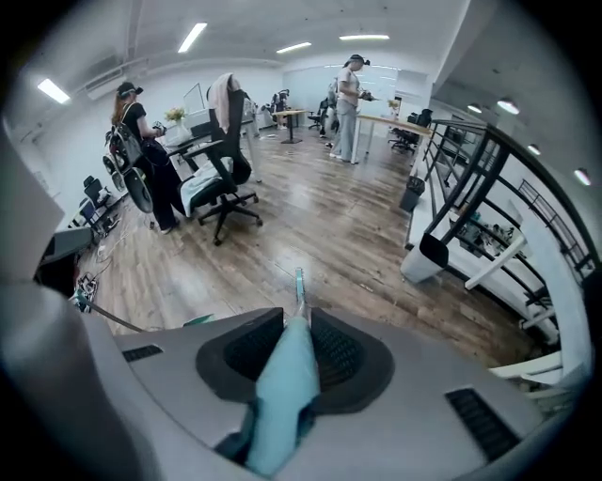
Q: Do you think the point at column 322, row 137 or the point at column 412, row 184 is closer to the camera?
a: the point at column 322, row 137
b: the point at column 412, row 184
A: b: the point at column 412, row 184
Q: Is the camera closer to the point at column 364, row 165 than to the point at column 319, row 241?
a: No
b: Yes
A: a: No
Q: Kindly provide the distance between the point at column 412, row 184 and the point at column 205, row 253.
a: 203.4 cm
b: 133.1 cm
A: a: 203.4 cm
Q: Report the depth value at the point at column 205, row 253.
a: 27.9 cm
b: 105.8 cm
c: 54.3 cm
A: b: 105.8 cm
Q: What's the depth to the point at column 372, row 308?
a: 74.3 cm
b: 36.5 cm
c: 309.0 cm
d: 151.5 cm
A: a: 74.3 cm
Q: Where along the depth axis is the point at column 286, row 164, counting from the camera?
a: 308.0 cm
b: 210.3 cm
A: b: 210.3 cm
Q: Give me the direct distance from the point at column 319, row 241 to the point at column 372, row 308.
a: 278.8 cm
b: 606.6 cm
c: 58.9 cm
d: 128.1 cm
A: c: 58.9 cm
